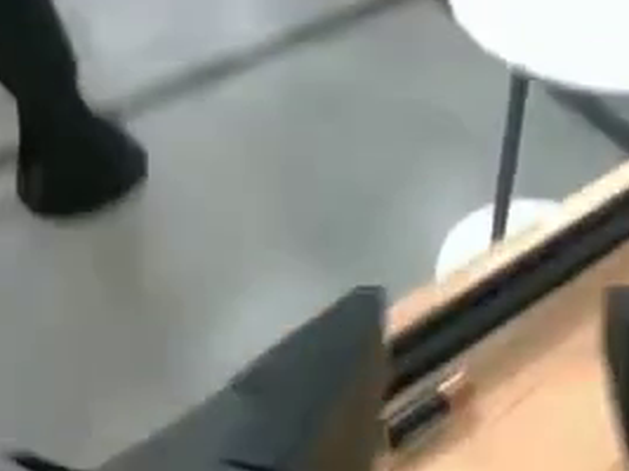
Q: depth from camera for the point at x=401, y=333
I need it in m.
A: approx. 0.377 m
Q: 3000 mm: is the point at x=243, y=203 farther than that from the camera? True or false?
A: false
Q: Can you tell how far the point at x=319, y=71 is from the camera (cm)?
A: approx. 198.6 cm
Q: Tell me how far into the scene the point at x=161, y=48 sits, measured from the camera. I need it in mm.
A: approx. 2109 mm
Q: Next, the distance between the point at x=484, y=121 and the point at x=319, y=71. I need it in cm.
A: approx. 45.8 cm
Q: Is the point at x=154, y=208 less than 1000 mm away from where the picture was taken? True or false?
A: false
